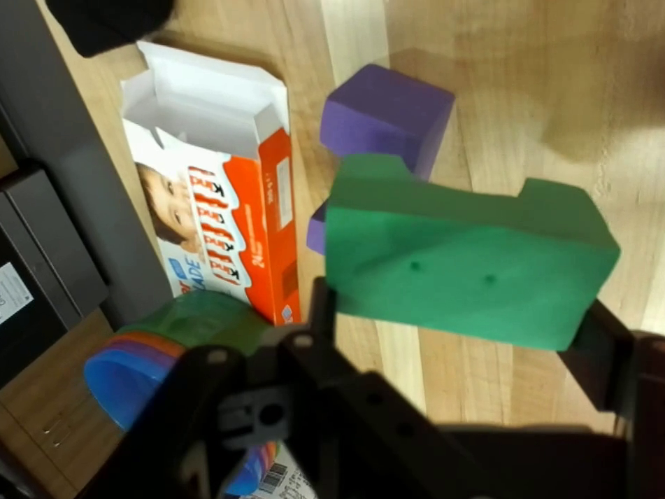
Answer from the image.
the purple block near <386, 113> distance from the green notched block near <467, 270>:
7 cm.
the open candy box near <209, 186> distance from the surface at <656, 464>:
22 cm.
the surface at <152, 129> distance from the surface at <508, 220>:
18 cm.
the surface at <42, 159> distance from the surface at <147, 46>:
242 cm.
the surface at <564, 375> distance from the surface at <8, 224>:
247 cm.
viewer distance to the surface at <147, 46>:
25 cm.
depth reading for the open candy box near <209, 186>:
25 cm.
